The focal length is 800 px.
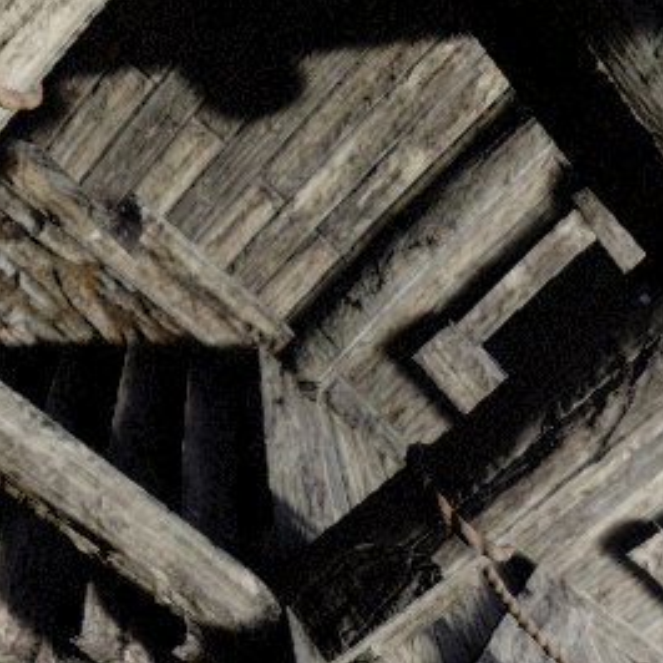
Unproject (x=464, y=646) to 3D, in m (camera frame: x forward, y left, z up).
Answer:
(4.30, -0.65, -1.65)

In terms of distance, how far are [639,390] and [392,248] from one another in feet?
7.05

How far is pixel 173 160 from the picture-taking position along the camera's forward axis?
4377 mm

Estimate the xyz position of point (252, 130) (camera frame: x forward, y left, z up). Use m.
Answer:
(4.41, 0.46, 1.08)

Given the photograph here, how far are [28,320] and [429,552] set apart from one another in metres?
2.82

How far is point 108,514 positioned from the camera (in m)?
2.63

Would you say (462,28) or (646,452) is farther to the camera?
(646,452)

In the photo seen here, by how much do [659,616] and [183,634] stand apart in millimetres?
5154

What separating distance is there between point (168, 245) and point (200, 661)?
7.98 ft

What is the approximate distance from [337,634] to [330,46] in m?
2.92

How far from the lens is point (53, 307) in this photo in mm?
4546

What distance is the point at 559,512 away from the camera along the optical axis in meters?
6.09

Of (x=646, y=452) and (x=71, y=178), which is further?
(x=646, y=452)

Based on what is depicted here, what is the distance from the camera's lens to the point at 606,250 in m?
5.23

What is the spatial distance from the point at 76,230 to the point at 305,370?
63.4 inches

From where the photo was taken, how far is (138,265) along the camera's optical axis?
14.9 feet

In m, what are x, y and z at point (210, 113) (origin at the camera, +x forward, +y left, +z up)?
(4.32, 0.68, 1.16)

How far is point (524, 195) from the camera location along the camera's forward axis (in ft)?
16.5

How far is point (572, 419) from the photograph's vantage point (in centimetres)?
287

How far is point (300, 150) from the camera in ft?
14.8
